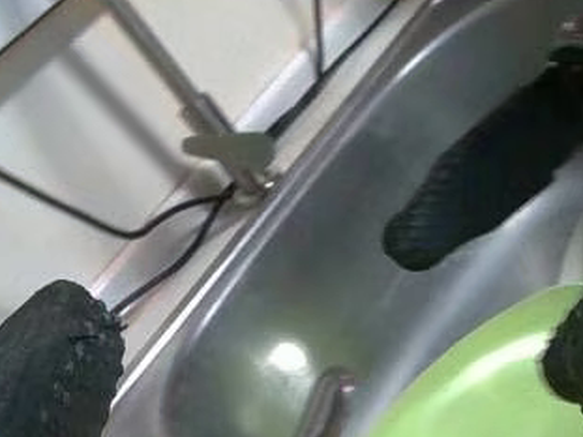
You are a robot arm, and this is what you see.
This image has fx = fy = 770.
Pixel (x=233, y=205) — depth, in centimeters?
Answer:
That's 61.4 cm.
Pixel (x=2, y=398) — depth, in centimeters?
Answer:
That's 7.1 cm.
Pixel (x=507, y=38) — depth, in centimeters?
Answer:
That's 63.0 cm.
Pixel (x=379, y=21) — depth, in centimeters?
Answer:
That's 74.8 cm.
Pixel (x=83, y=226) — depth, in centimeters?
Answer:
That's 58.1 cm.
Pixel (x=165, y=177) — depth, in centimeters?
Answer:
That's 62.8 cm.
